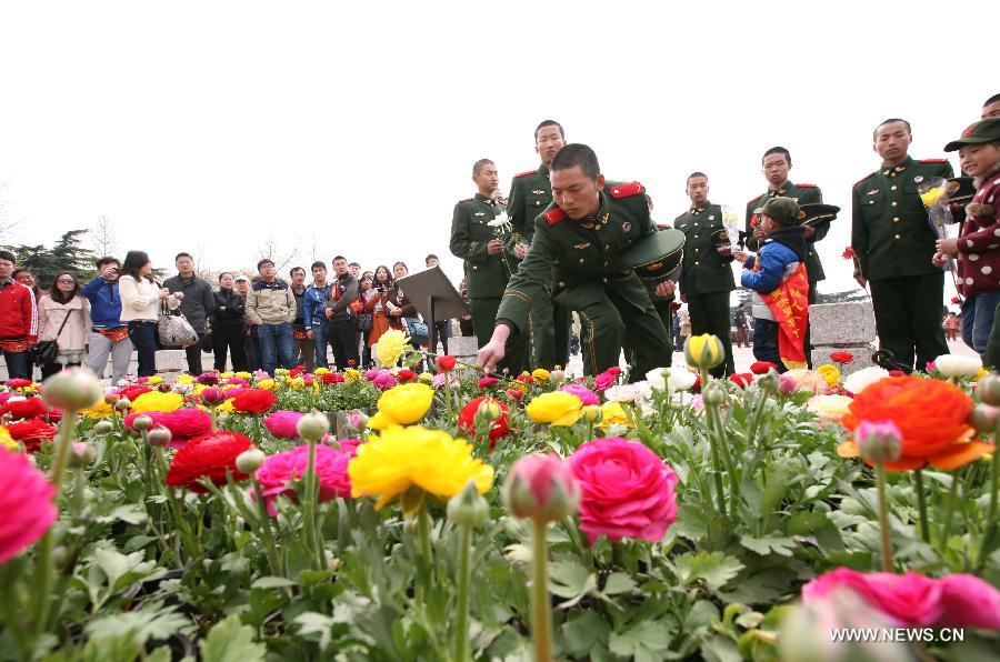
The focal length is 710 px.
1. Say the depth of the green stem at pixel column 50, row 537.
0.53 metres.
2. What's the camera depth reading for the military uniform jacket at pixel column 582, row 256?
2.43 metres.
3. depth of the spot at column 987, row 210
2.17 metres.
4. Does the spot at column 583, row 286 lie beyond 1 metre of the camera?
Yep.
5. which is deeper the spot at column 17, row 500 or the spot at column 552, row 407
The spot at column 552, row 407.
6. distance the green stem at pixel column 50, row 537 and the military uniform jacket at pixel column 582, row 256
2.04 metres.
